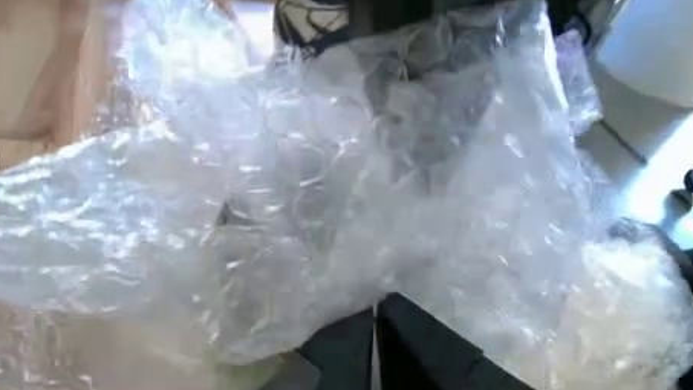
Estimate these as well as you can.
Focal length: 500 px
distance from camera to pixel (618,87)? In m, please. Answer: 2.849 m
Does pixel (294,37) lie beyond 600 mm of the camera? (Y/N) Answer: N
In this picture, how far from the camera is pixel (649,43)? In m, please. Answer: 2.815 m
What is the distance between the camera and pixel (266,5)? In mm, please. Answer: 514 mm
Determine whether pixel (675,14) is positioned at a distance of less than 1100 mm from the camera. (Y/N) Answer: N
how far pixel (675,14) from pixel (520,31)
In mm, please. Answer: 3225 mm
